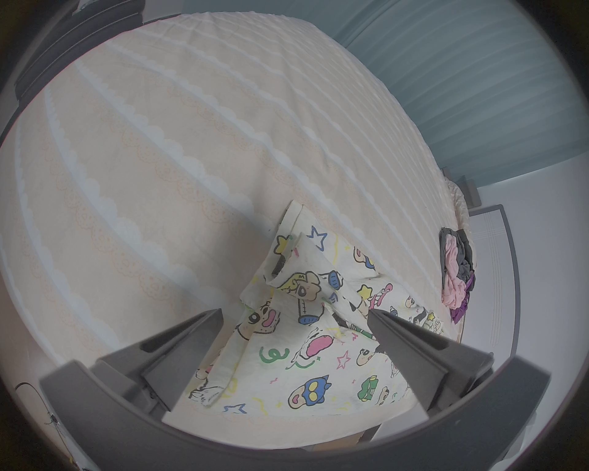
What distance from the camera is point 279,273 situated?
0.106 meters

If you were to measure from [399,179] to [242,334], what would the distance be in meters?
0.432

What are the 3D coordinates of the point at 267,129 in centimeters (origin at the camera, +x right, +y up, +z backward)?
(-3.1, 12.6, -16.7)

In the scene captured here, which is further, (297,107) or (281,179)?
(297,107)

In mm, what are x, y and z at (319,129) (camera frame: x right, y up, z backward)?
(40, 163, -216)

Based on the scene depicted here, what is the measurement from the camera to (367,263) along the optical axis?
18.5 cm

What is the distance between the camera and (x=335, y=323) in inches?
4.95

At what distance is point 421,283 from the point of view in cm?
30.8

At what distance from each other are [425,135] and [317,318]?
1.600 meters

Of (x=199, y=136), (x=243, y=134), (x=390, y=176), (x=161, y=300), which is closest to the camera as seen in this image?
(x=161, y=300)

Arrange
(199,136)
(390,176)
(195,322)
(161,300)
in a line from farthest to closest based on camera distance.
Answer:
(390,176), (199,136), (161,300), (195,322)

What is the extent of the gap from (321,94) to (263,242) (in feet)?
1.027

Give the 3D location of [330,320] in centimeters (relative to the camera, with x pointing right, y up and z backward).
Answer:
(3.2, -7.2, -12.4)

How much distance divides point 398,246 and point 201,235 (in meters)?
0.316

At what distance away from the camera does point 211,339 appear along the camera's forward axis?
0.076m

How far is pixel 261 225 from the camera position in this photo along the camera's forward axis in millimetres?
145

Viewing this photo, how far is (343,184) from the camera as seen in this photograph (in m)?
0.215

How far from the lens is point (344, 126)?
0.257 meters

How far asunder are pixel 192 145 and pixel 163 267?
4.41 inches

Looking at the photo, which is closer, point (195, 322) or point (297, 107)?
point (195, 322)

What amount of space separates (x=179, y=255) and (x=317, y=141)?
0.218 metres

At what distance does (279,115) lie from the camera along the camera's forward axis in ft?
0.592

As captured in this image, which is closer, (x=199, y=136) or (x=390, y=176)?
(x=199, y=136)
